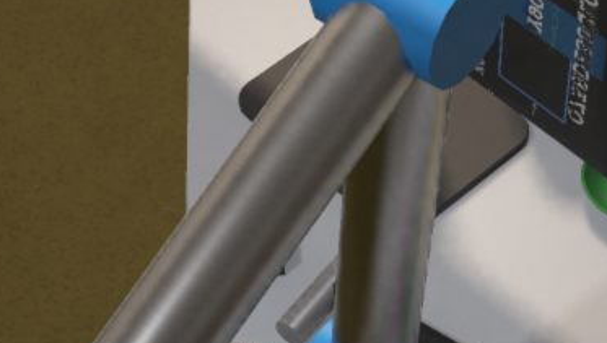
Camera-to-point (441, 278) range (metres)?
Roughly 1.40 metres.
From the camera's viewpoint, is point (526, 111) closer in than point (469, 90)? True or false?
True
Which is closer to the camera if you compare point (329, 67) and point (241, 31)?
I'd say point (329, 67).
